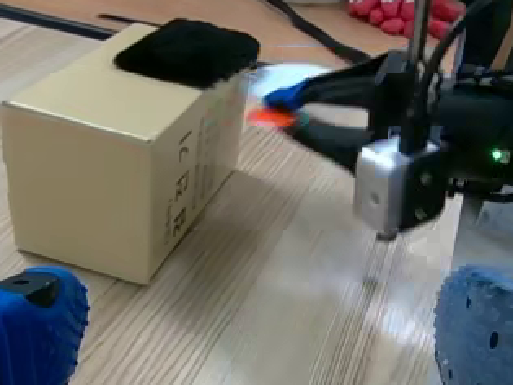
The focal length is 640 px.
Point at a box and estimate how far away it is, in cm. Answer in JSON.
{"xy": [116, 157], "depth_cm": 35.3}
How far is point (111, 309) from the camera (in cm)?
38.6
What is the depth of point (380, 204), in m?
0.32
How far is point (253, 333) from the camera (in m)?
0.38
